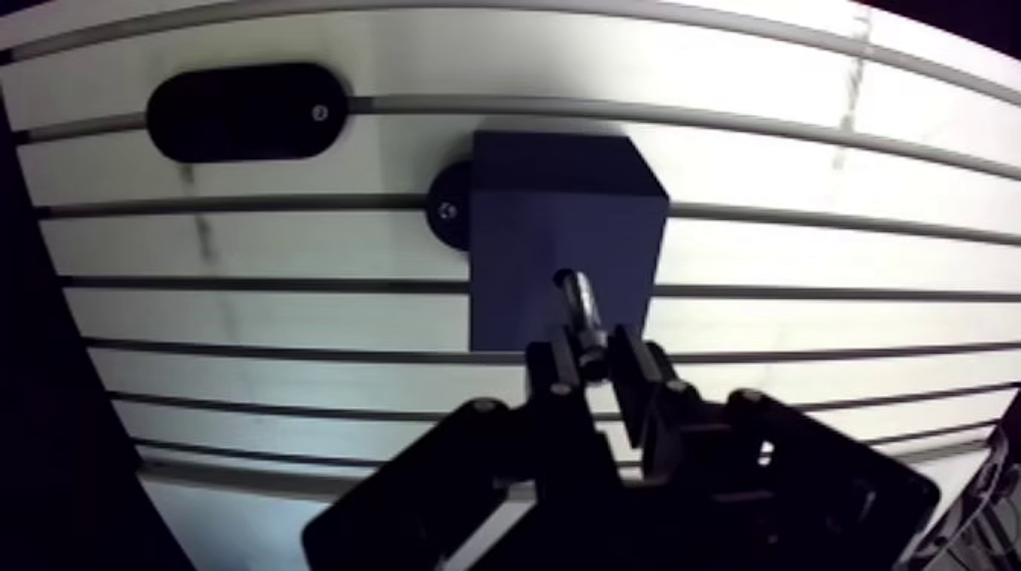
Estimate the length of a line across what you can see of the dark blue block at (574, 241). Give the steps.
Physical size ~ 7.2 cm
Endpoints: (471, 241), (660, 241)
Size in pixels = 660 - 471 = 189 px
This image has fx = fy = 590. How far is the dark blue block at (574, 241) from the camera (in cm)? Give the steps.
Depth = focal length * physical size / size in pixels = 590 * 7.2 / 189 = 22.5 cm
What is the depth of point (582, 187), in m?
0.212
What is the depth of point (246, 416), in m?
0.369
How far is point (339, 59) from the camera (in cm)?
24.4
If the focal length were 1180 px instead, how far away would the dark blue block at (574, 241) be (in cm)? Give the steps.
Depth = focal length * physical size / size in pixels = 1180 * 7.2 / 189 = 45.0 cm
